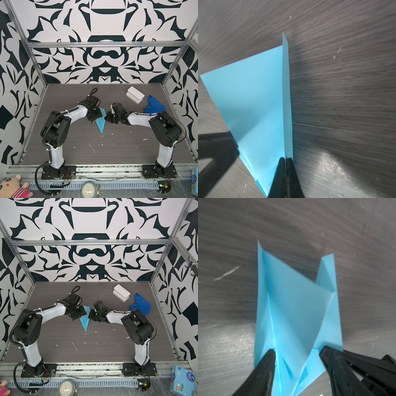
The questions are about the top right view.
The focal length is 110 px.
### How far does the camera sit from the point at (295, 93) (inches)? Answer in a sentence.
Seen from the camera, the point at (295, 93) lies at a depth of 4.6in.

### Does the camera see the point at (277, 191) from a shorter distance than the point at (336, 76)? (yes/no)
Yes.

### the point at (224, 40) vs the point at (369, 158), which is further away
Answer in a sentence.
Between the point at (224, 40) and the point at (369, 158), the one lying at greater depth is the point at (224, 40).

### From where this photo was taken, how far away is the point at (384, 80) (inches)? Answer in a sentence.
Measured from the camera, the point at (384, 80) is 3.0in away.

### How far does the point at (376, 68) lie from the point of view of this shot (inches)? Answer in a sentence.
The image puts the point at (376, 68) at a depth of 3.1in.

